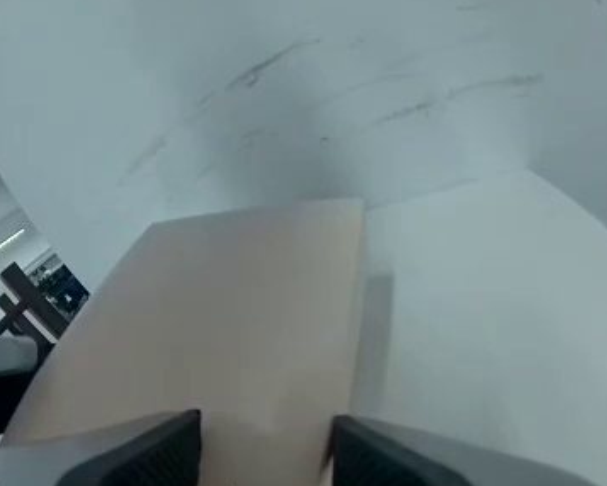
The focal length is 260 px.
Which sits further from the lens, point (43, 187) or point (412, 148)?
point (43, 187)
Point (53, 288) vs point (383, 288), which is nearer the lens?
point (383, 288)
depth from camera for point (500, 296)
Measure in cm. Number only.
21.0
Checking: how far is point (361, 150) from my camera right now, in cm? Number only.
42.0
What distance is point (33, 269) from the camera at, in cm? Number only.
362.8
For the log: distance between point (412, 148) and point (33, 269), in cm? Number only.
662.8
